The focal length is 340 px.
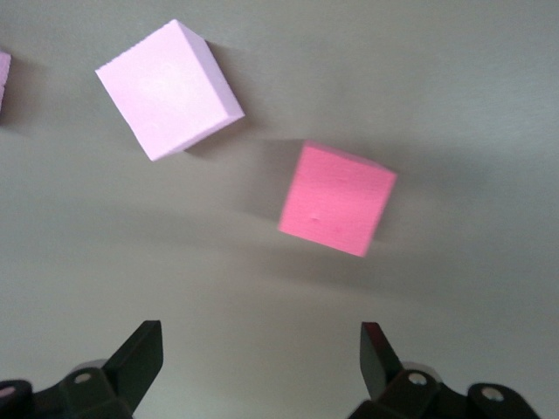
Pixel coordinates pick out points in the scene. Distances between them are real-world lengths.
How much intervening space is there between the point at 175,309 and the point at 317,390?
0.535 feet

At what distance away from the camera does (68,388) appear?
9.9 cm

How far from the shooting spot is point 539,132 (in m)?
0.254

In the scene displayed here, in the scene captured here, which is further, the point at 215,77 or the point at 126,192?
the point at 126,192

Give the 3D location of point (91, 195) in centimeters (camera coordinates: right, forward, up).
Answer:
(-16.8, 29.5, 1.6)

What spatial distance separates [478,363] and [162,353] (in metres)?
0.299

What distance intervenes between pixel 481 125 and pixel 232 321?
27.0cm

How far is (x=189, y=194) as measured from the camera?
0.289 m

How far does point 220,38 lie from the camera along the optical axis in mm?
252

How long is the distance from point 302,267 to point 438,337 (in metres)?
0.143

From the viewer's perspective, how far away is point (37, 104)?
0.276 metres

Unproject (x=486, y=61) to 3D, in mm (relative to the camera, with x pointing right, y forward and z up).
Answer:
(149, 243, 110)

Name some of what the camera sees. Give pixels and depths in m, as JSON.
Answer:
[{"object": "loose red block", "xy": [336, 212], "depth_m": 0.223}]

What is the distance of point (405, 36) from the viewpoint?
243mm

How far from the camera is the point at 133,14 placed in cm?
25.2

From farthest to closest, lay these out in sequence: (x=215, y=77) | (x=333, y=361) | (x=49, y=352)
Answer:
(x=49, y=352) → (x=333, y=361) → (x=215, y=77)

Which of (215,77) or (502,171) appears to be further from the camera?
(502,171)

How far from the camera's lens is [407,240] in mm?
286
